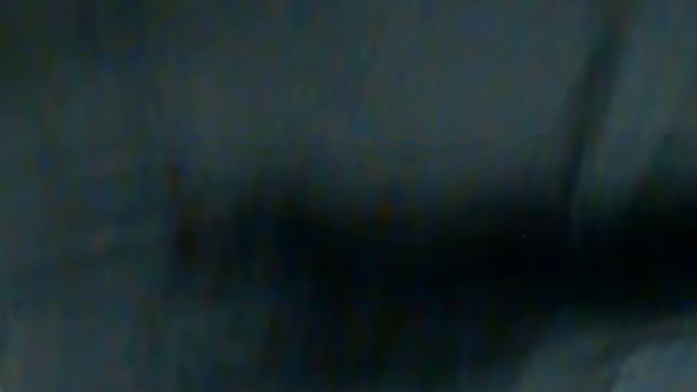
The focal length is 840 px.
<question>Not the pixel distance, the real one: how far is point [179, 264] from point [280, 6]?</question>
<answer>~6.2 centimetres</answer>
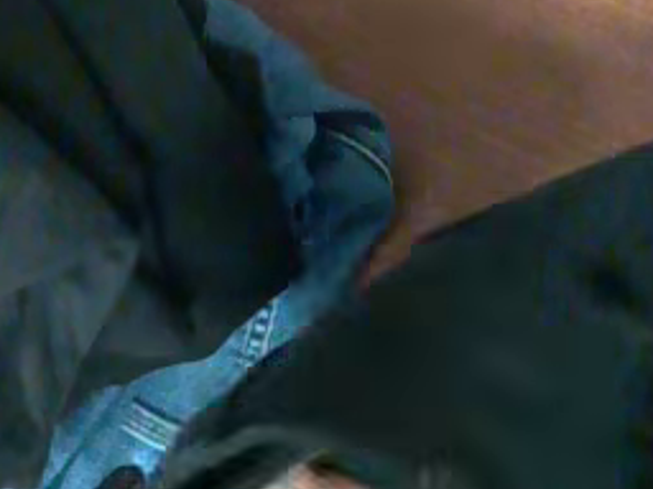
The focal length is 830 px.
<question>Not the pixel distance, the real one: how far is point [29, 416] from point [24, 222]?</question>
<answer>~7.2 centimetres</answer>
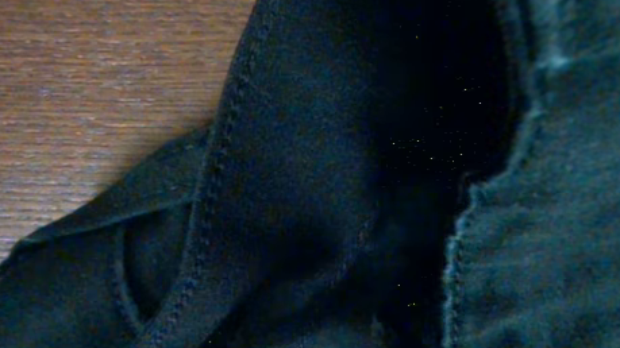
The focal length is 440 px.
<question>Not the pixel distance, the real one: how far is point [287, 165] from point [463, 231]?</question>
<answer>~4.4 centimetres</answer>
